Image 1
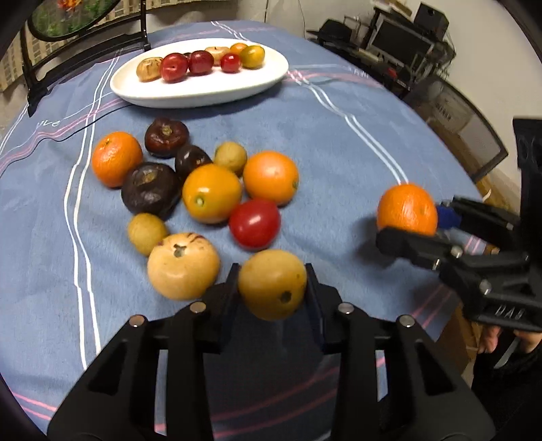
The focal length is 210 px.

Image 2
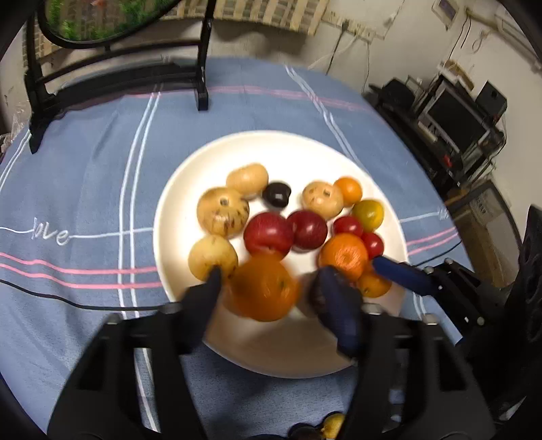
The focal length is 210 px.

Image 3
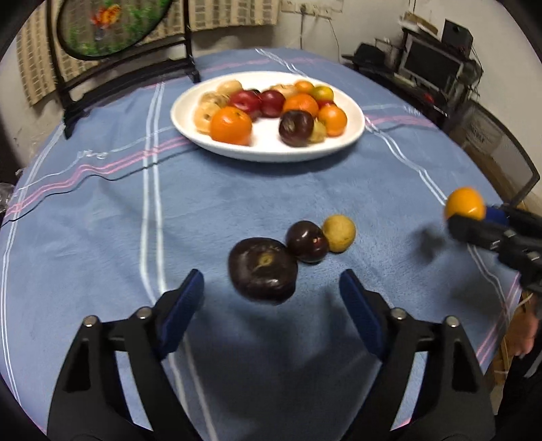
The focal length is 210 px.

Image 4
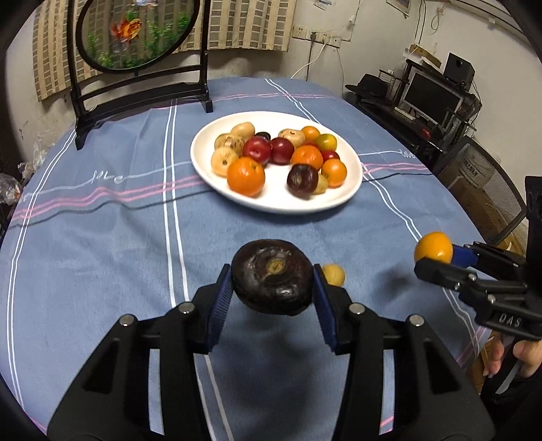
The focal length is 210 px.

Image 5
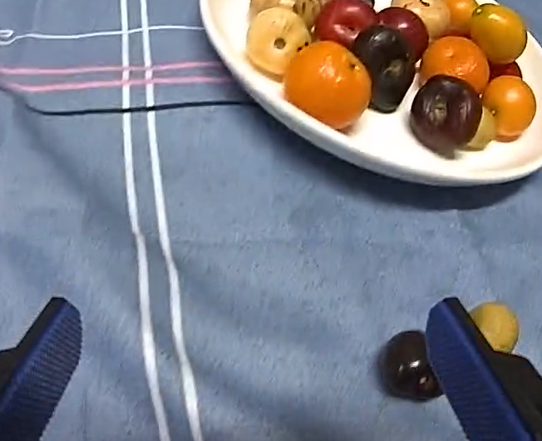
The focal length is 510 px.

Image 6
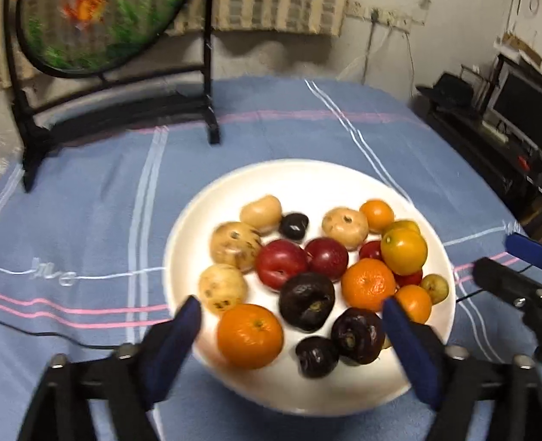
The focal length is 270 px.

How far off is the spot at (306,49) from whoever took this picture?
Relative to the camera, the spot at (306,49) sits at a depth of 35.7 inches.
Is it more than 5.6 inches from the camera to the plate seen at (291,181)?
Yes
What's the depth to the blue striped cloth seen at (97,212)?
From the lens, the blue striped cloth seen at (97,212) is about 10.3 inches away.
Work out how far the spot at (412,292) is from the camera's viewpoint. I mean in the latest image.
The distance between the camera and the spot at (412,292) comes out to 7.1 inches.
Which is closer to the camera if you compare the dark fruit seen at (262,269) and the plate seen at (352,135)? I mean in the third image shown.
Of the dark fruit seen at (262,269) and the plate seen at (352,135), nearest the camera position is the dark fruit.
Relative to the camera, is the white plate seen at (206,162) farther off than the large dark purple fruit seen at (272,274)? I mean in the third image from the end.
Yes
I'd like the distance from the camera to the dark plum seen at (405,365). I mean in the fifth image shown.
The range from the camera to the dark plum seen at (405,365) is 7.5 inches.
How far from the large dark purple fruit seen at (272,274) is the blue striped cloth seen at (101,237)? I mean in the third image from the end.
Straight-line distance, the blue striped cloth seen at (101,237) to the large dark purple fruit seen at (272,274): 8.4 inches.
